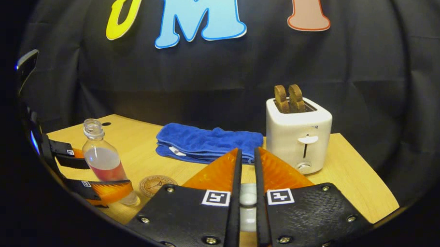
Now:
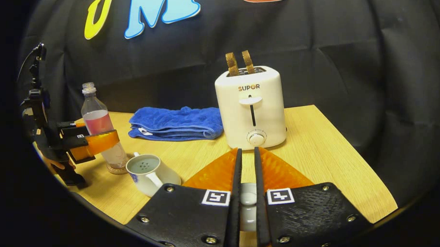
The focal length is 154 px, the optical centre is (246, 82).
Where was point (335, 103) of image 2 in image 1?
[358, 132]
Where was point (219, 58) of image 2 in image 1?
[260, 85]
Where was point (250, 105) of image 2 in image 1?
[306, 143]
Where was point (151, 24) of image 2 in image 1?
[189, 38]
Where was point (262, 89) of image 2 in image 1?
[318, 129]
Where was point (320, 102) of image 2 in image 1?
[345, 130]
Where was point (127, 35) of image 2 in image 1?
[158, 44]
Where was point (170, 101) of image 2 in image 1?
[202, 120]
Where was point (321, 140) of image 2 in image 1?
[350, 168]
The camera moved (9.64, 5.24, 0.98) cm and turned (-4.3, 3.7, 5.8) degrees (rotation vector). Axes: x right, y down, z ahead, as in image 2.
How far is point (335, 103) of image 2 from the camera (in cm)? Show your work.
Same point in image 1: (358, 132)
Lens distortion: too large to triangulate
Estimated depth ≈ 46.2 cm
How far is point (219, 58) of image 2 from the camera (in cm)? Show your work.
Same point in image 1: (260, 85)
Lens distortion: small
Corrected for the turn = (260, 85) rotated by (4.3, -3.7, -5.8) degrees = (250, 73)
Parallax in x = 250 - 219 = 31 px
Pixels from centre = 250 - 246 = 4 px
Depth = (focal length * move right - pixels from centre * move ahead) / parallax = (154 * 9.64 - 4 * 0.98) / 31 = (1484.56 - 3.92) / 31 = 1480.64 / 31 = 47.8 cm
